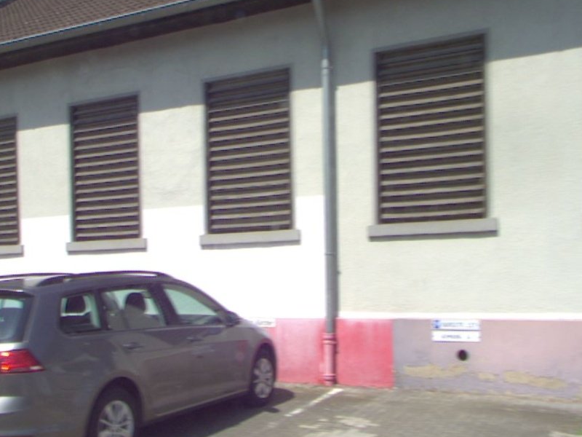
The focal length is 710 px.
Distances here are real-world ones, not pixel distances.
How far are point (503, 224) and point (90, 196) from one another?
20.0 ft

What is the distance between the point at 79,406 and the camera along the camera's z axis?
4.91 m

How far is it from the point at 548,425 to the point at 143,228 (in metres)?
6.02

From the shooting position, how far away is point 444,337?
8520mm

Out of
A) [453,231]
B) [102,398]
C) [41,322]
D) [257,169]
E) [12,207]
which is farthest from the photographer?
[12,207]

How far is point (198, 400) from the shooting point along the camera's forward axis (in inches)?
248

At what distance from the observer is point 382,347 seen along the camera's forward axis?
346 inches

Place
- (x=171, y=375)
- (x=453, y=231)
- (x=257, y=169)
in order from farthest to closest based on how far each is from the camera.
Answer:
1. (x=257, y=169)
2. (x=453, y=231)
3. (x=171, y=375)

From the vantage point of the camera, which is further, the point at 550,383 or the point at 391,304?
the point at 391,304

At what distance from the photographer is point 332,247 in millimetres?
8945

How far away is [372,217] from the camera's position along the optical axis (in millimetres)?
9027

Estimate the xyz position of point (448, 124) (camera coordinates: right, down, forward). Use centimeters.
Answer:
(182, -103, 876)

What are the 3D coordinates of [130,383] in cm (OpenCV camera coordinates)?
(-131, 128, 563)

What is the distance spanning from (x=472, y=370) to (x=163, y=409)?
4026mm

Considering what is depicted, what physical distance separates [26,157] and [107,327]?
22.0 ft

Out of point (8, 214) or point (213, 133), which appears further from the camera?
point (8, 214)

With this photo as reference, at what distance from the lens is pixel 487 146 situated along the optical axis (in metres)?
8.58

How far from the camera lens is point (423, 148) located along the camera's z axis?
889 centimetres

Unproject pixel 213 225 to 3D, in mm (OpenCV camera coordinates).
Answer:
(-1094, 93, 9962)

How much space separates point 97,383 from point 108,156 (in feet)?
20.4

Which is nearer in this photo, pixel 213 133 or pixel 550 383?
pixel 550 383

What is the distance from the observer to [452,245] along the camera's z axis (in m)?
8.62

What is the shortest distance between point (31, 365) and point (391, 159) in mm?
5650
